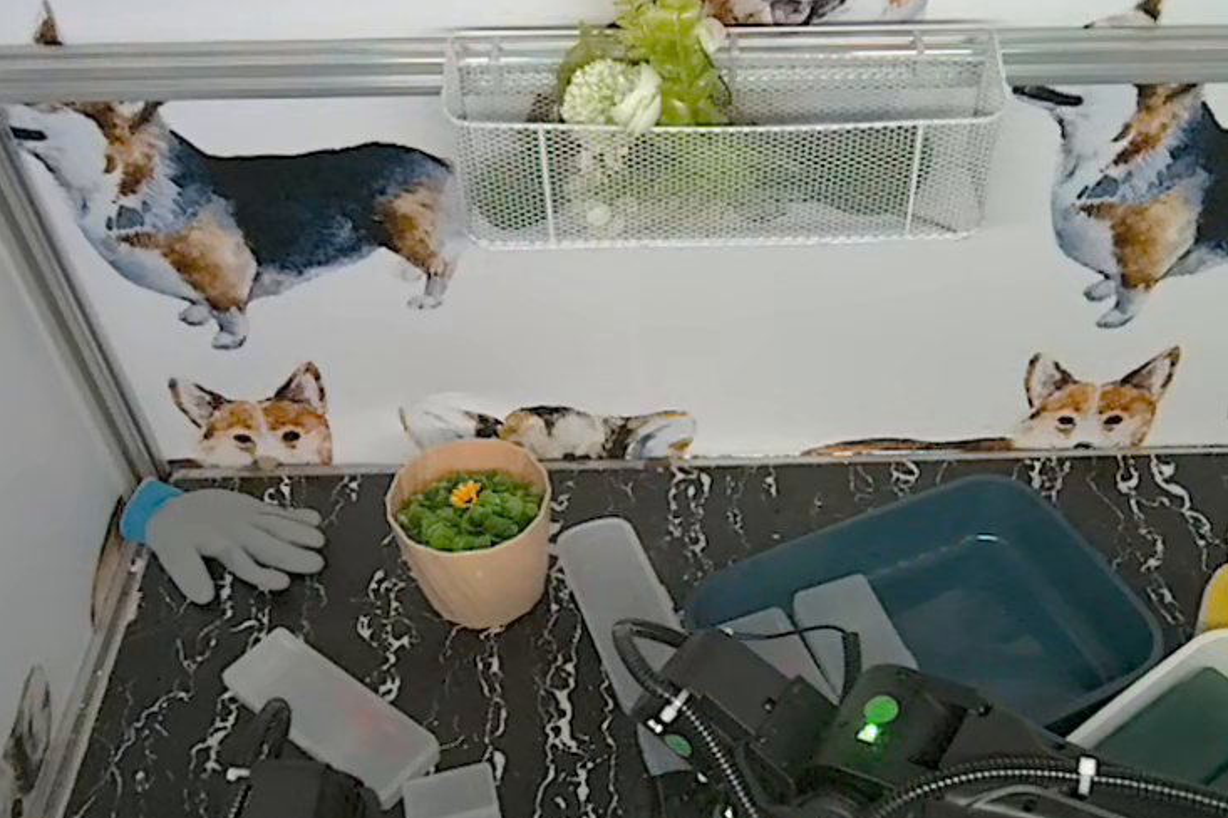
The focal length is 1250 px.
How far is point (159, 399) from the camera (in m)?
1.212
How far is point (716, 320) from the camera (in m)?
1.162
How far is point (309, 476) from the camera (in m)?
1.254
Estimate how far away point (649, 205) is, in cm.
90.6
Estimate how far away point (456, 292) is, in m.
1.145
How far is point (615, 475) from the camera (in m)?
1.240
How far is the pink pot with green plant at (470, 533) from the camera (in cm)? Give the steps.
Actual span: about 16.3 cm
Endpoints: (470, 440), (470, 626)
Span in the image = 626 - 440 = 186 px
Depth = focal length * actual span / span in the image = 1250 * 16.3 / 186 = 109.5 cm
